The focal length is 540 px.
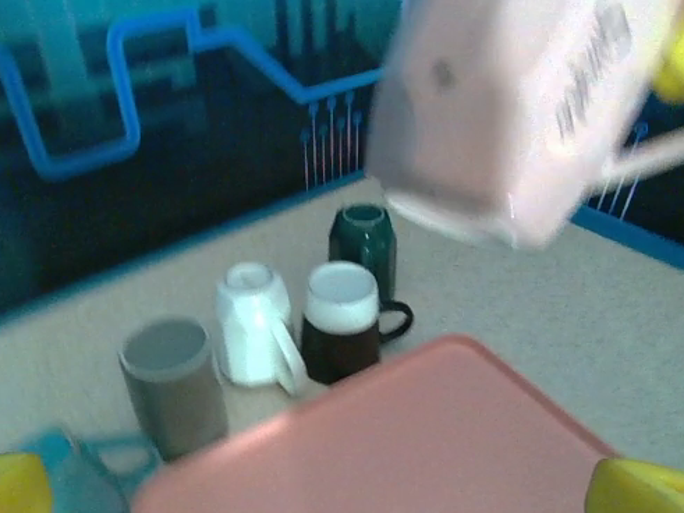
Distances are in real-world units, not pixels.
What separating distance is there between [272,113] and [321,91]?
9.3 cm

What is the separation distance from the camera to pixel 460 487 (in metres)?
0.455

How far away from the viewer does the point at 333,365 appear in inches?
21.12

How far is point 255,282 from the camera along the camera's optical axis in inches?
20.13

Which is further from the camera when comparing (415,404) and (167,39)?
(167,39)

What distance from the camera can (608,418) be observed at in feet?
1.710

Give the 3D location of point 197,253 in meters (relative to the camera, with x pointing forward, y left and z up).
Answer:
(0.742, 0.201, 0.005)

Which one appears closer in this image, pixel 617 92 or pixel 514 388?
pixel 617 92

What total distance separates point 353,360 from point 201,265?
285mm

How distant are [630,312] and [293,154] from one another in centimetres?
51.4

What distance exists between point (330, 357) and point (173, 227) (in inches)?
14.02

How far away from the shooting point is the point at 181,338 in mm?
441

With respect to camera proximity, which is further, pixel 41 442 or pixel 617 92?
pixel 41 442

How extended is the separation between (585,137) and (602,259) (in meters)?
0.642

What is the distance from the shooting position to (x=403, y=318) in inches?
25.18

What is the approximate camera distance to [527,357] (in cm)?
58.7

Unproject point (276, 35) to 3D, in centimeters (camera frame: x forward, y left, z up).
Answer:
(74.6, 9.0, 29.9)

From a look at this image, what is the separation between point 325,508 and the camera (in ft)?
1.428

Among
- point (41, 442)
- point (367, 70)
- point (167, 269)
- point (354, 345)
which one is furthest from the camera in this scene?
point (367, 70)

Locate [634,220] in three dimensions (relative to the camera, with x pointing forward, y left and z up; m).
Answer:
(0.822, -0.428, 0.051)

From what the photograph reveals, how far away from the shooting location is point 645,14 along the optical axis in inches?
6.22

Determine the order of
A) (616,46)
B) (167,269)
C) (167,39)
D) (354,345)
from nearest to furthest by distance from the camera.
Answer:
(616,46) → (354,345) → (167,39) → (167,269)

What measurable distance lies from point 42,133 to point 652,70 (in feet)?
2.002
